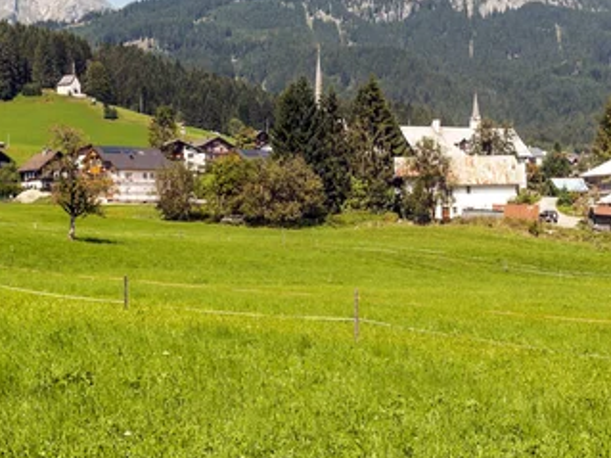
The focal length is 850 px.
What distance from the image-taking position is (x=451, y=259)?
2719 inches

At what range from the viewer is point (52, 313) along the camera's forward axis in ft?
73.4

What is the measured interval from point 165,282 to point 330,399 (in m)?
33.4

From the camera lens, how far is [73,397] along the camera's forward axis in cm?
1379

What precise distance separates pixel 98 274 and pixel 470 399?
39.6 metres

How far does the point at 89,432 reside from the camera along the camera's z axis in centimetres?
1214

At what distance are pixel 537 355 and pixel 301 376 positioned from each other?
783 centimetres

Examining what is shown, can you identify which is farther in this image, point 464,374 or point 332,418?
point 464,374

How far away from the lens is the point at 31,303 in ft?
83.6

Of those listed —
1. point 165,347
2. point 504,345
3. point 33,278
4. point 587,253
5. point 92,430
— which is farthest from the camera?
point 587,253

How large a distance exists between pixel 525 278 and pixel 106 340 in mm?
46312

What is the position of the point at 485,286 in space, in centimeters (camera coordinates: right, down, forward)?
(1124, 359, 5287)

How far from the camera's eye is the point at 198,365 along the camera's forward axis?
16.6 metres

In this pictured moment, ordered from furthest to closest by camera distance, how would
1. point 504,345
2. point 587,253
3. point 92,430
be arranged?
point 587,253
point 504,345
point 92,430

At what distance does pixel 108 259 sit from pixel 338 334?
125 feet

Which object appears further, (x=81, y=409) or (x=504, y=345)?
(x=504, y=345)

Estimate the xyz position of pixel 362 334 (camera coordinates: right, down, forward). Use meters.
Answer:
(1.58, 2.88, 23.26)

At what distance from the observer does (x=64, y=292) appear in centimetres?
3762

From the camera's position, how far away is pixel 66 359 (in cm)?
1603

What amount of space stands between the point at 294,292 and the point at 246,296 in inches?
214

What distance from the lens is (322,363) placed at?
1779 centimetres

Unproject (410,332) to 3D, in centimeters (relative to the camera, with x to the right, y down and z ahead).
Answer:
(307, 301, 2468)

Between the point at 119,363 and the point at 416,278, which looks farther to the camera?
the point at 416,278
